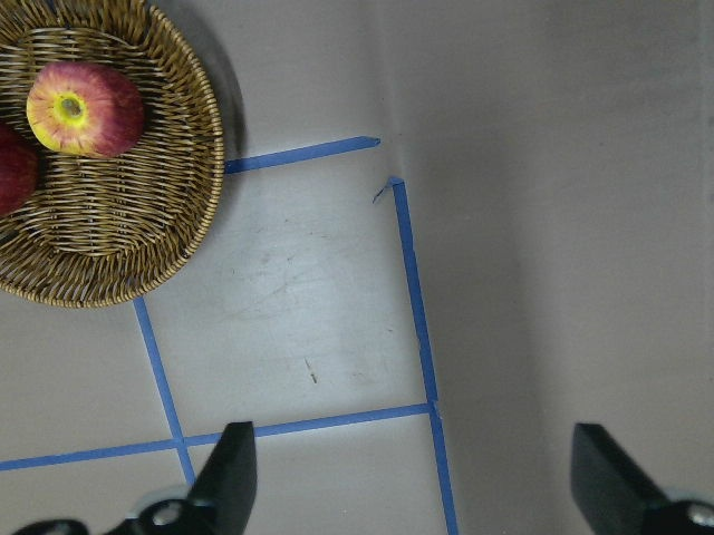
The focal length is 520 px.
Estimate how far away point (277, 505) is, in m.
0.507
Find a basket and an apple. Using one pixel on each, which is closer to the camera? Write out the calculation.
Basket: at (105, 229), depth ~ 43.0 cm
Apple: at (85, 108), depth ~ 34.6 cm
Depths: 34.6 < 43.0
Closer to the camera: apple
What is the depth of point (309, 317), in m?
0.452
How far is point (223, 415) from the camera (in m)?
0.481
